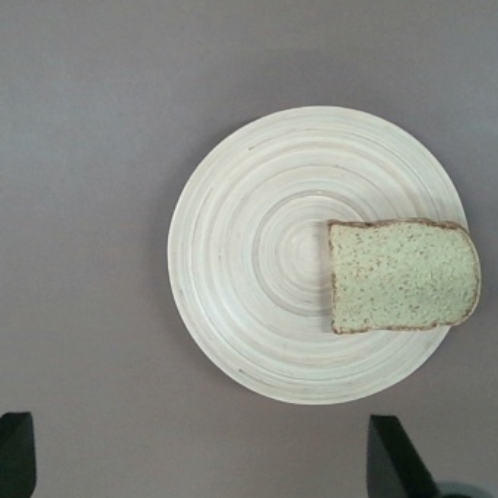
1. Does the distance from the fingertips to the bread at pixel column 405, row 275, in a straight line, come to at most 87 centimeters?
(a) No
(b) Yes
(b) Yes
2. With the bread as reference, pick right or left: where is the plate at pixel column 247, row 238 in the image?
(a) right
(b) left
(b) left
